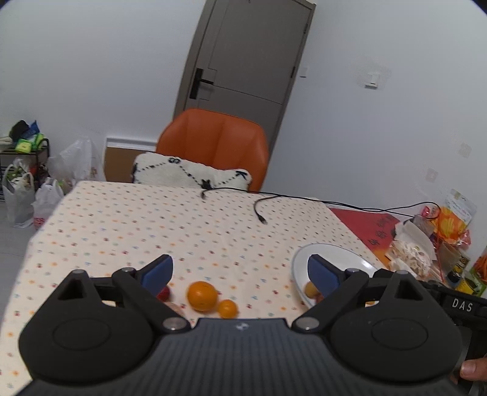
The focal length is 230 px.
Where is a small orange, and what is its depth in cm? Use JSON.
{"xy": [227, 308], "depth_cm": 25.7}
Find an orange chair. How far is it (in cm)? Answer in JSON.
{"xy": [212, 143], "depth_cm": 97.4}
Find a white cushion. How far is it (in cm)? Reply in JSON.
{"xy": [191, 171], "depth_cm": 87.6}
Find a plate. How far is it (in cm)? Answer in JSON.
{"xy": [334, 252], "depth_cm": 40.9}
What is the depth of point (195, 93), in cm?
151.9
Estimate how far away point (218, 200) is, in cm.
55.1
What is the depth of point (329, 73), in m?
1.319
